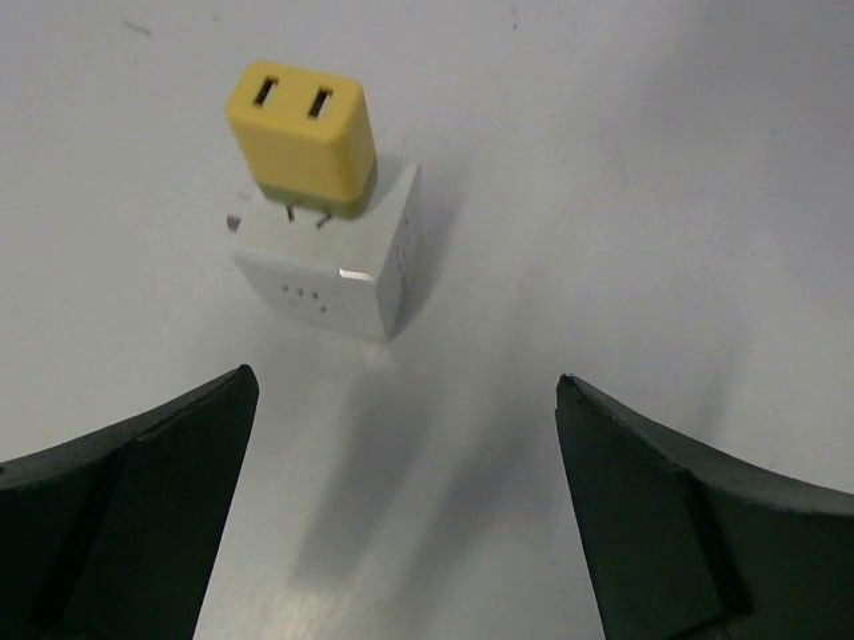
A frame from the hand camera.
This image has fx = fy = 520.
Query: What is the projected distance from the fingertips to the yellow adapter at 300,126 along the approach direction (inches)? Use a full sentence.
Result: Measured along the approach axis, the fingertips are short of the yellow adapter at 300,126 by 2.5 in.
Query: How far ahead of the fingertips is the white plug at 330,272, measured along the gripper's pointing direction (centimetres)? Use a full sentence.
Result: In the pointing direction, the distance still to close between the jaws and the white plug at 330,272 is 5.3 cm.
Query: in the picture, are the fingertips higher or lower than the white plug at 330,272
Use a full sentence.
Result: The fingertips are lower in the picture.
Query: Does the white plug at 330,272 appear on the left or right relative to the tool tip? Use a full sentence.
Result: Relative to the gripper, the white plug at 330,272 is on the left.
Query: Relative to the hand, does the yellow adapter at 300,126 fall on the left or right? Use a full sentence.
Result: To reach the yellow adapter at 300,126, the hand has to go left.
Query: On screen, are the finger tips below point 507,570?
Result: No.
